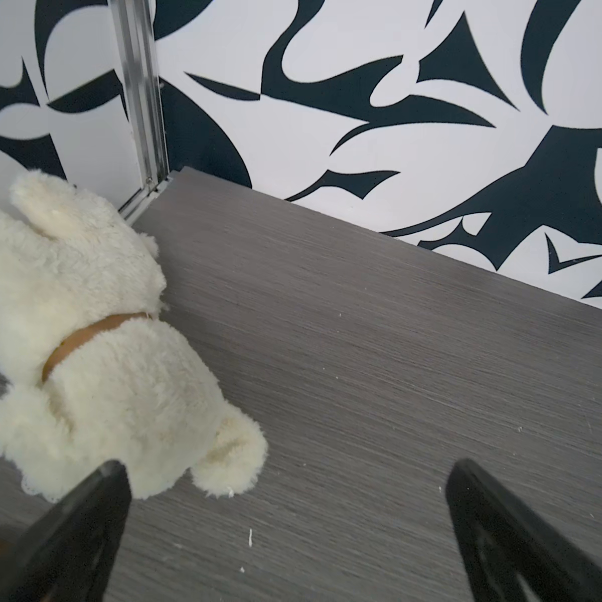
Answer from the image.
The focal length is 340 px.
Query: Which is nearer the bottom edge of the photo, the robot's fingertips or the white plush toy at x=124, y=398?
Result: the robot's fingertips
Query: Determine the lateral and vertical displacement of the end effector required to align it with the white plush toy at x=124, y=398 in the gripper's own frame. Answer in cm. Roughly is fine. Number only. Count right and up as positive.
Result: -9, -5
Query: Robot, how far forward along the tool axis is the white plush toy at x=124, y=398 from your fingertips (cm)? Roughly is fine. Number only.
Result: 9
